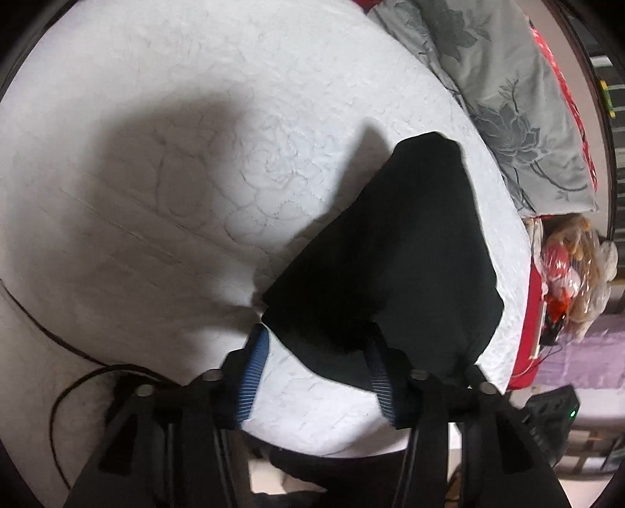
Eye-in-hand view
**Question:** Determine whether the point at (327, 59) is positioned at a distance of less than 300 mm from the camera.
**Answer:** Yes.

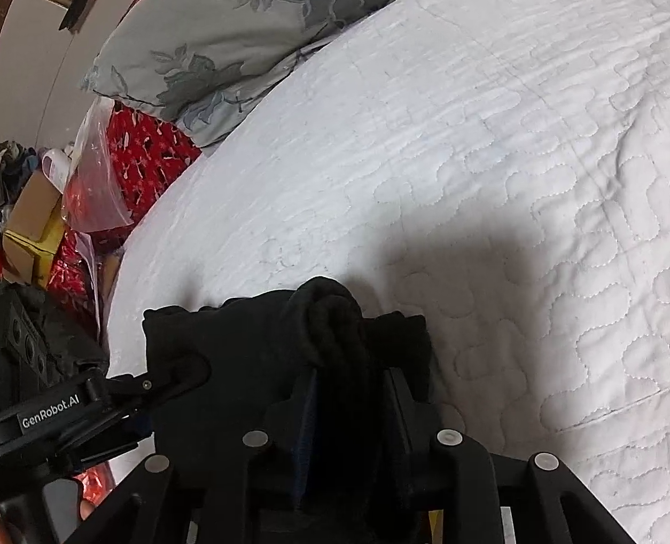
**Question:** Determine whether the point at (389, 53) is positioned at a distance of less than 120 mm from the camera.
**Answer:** No.

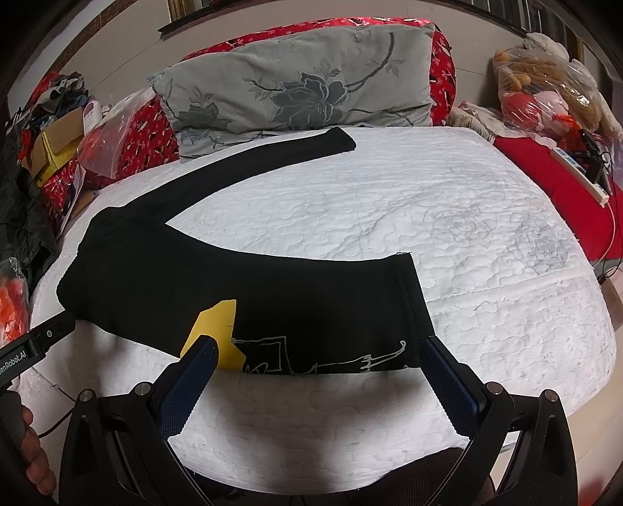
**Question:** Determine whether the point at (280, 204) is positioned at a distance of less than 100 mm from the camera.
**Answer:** No.

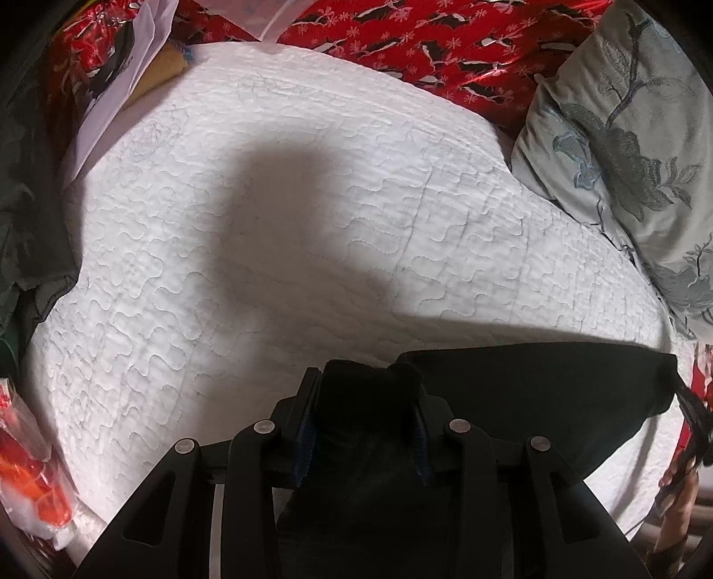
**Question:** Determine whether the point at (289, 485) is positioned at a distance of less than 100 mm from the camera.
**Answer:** Yes.

